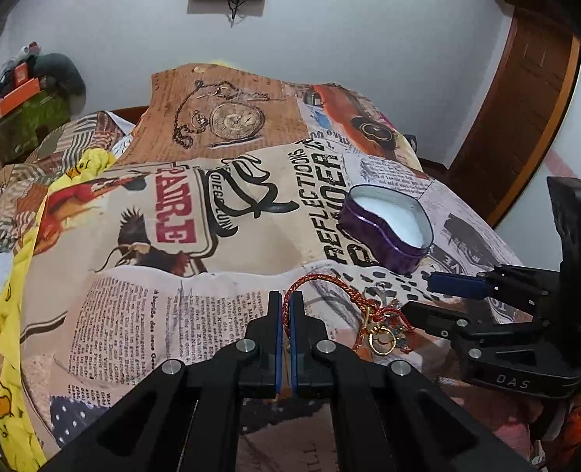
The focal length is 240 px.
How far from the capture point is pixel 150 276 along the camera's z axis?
0.510ft

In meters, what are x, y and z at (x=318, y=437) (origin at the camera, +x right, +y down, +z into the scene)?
(0.015, 0.107, 0.094)

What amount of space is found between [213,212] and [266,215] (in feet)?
0.19

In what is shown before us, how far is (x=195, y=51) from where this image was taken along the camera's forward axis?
37.86 inches

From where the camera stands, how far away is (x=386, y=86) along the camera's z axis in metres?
1.32

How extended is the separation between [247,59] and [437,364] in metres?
1.49

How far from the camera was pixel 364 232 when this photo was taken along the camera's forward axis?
225mm

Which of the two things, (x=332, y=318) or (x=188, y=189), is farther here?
(x=188, y=189)

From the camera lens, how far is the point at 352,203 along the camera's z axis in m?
0.23

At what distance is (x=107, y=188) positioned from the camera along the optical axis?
209 mm

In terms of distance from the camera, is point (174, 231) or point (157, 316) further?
point (174, 231)

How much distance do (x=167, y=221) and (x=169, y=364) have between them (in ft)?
0.55

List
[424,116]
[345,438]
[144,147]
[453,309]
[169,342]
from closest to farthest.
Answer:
1. [345,438]
2. [169,342]
3. [453,309]
4. [144,147]
5. [424,116]

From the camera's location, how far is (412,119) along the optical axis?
5.070 ft

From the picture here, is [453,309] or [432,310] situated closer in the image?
[432,310]

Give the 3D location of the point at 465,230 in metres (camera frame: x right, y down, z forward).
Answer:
(0.259, -0.009, 0.287)

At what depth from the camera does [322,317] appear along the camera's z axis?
15.3 cm

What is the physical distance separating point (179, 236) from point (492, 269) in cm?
37.5

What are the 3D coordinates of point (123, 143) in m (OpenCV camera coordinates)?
(-0.451, -0.252, 0.500)

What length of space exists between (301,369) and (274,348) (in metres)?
0.01

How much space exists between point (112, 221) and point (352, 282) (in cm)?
22.9

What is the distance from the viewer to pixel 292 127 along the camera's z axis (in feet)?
1.62

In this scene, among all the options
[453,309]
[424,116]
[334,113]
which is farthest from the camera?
[424,116]
